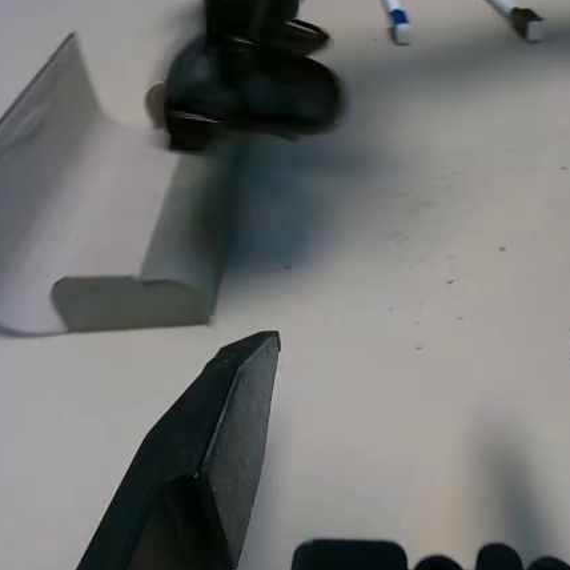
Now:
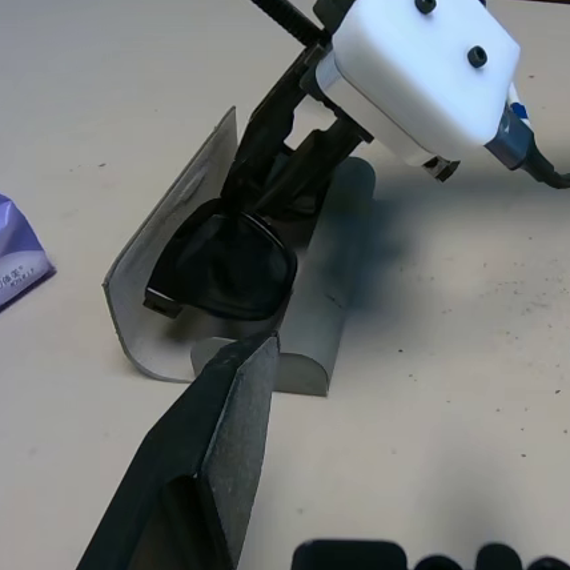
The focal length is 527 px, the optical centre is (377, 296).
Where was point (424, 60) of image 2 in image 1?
out of view
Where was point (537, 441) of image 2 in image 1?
[432, 330]
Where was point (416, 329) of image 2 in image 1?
[303, 243]
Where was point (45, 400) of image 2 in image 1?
out of view
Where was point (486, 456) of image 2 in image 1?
[381, 352]
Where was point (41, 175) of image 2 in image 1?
out of view
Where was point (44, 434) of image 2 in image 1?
out of view
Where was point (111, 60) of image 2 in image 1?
out of view
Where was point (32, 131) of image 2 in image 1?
out of view
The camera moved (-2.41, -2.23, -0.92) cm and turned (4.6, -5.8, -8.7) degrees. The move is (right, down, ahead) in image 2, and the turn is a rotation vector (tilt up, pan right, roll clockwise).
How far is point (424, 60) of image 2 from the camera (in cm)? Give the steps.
In image 1: out of view, so can't triangulate
Estimated depth ≈ 12.5 cm
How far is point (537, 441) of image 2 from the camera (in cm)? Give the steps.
In image 1: (432, 330)
Lens distortion: small
Corrected for the turn = (432, 330) rotated by (-4.6, 5.8, 8.7) degrees = (478, 386)
Shift in x = 478 - 537 = -59 px
Pixels from centre = 478 - 377 = 101 px
Depth = (focal length × move right - pixels from centre × move ahead) / shift = (527 × (-2.41) - 101 × (-0.92)) / (-59) = (-1270.07 - (-92.92)) / (-59) = -1177.15 / (-59) = 20.0 cm
